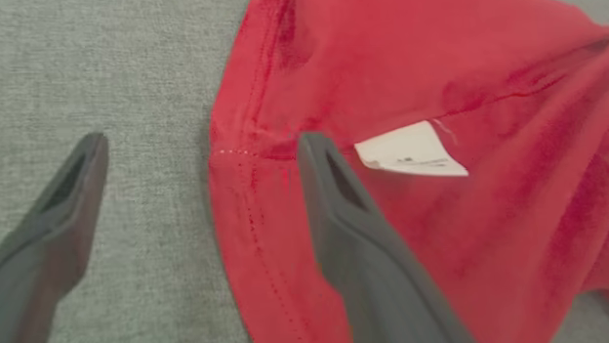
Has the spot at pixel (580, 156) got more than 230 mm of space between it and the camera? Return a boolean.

False

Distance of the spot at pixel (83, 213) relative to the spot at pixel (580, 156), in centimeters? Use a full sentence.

The direct distance between the spot at pixel (580, 156) and the spot at pixel (83, 213) works out to 15.6 cm.

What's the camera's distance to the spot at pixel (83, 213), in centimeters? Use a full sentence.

The camera is separated from the spot at pixel (83, 213) by 8.3 cm.

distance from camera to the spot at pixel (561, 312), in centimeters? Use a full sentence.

Measured from the camera, the spot at pixel (561, 312) is 16.2 cm away.

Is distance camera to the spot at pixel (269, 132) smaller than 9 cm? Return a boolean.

False

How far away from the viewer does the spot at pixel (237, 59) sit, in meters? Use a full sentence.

Along the camera's viewing axis, the spot at pixel (237, 59) is 0.195 m out.

